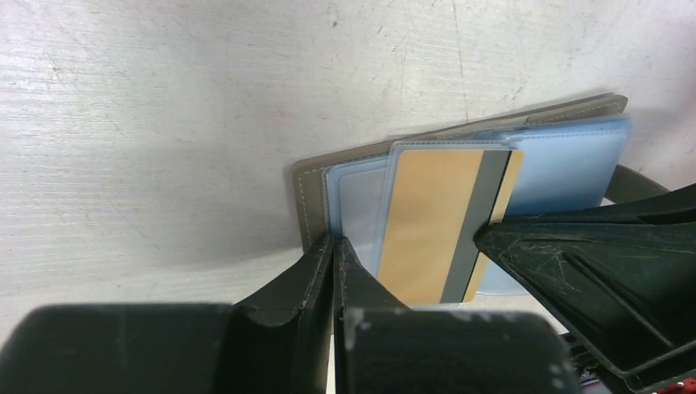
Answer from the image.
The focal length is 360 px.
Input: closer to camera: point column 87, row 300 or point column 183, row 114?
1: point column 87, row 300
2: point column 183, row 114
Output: 2
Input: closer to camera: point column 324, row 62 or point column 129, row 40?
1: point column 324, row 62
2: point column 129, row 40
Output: 2
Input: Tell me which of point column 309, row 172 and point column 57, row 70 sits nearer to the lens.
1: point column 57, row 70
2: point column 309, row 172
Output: 1
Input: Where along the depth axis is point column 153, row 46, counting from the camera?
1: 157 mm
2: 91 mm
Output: 2
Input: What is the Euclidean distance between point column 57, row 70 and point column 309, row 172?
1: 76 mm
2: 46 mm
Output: 1
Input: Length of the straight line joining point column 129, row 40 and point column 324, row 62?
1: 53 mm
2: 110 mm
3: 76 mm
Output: 1
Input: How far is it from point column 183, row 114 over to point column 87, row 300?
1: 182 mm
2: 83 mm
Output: 2
